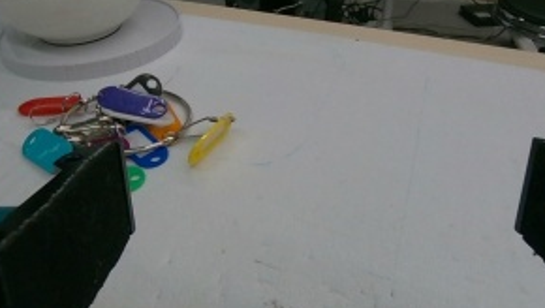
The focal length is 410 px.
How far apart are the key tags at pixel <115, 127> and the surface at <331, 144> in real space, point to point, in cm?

14.4 centimeters

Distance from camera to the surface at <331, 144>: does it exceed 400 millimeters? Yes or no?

no

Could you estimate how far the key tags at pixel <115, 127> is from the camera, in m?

0.271 meters

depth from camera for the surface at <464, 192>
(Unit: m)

0.234 meters

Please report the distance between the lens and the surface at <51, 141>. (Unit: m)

0.258 meters

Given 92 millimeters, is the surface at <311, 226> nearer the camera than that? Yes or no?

no

